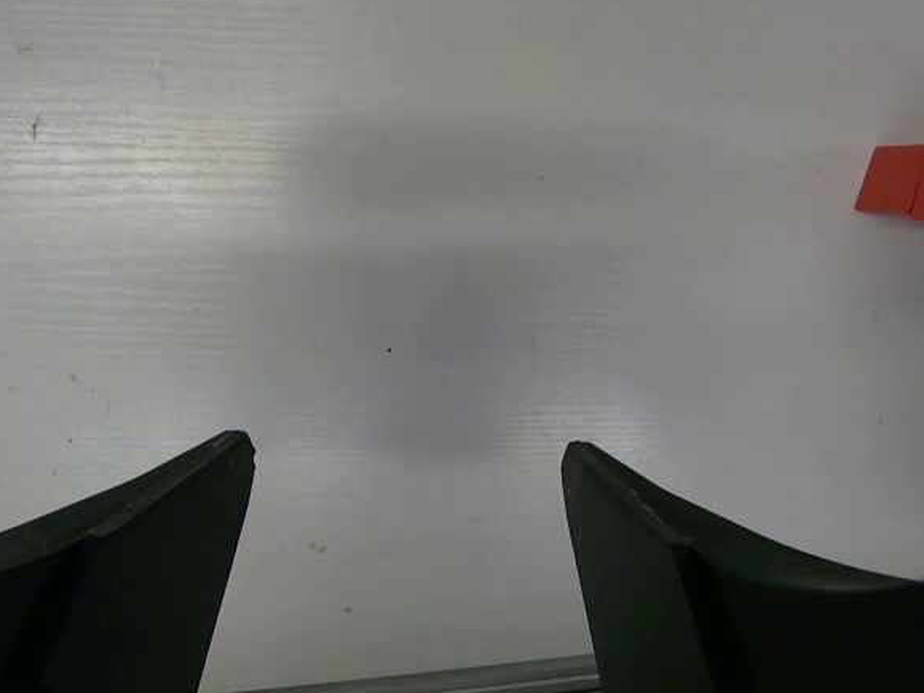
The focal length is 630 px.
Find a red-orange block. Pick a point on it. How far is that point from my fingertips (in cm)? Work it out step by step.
Where the fingertips would meet: at (403, 449), depth ≈ 14.9 cm
Red-orange block: at (888, 189), depth ≈ 28.5 cm
Ahead = object depth - fingertip depth = 28.5 - 14.9 = 13.6 cm
Right of the fingertips ≈ 21.7 cm
Down from the fingertips ≈ -10.4 cm
Straight-line distance = sqrt(ahead^2 + right^2 + down^2) = sqrt(13.6^2 + 21.7^2 + (-10.4)^2) = 27.6 cm
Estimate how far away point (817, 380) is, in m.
0.33
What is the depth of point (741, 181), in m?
0.28
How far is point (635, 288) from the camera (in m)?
0.29
